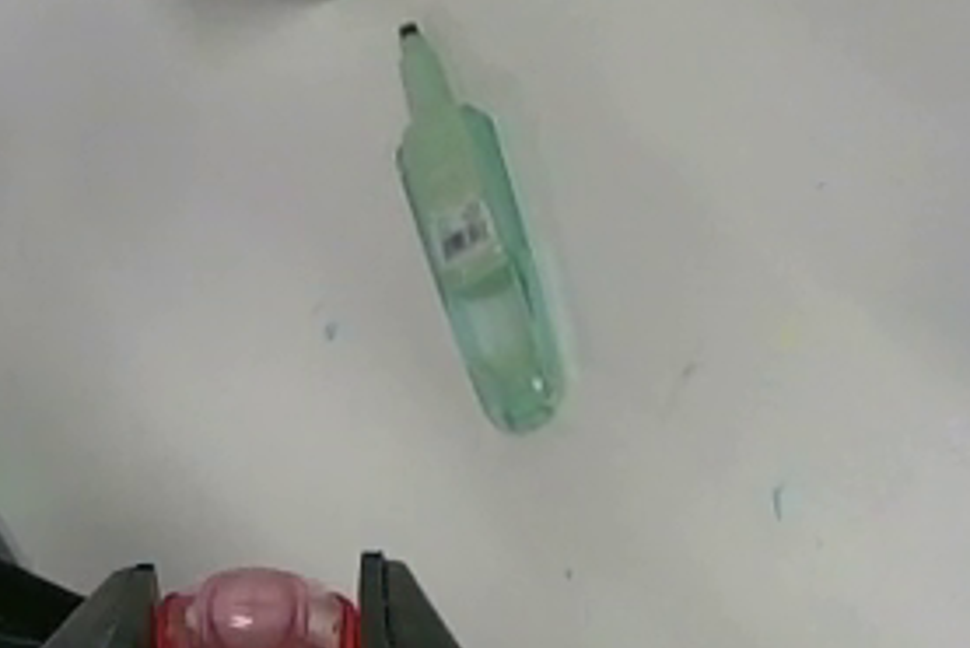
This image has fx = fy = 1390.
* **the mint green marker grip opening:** 2.4 centimetres.
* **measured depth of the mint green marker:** 34.9 centimetres.
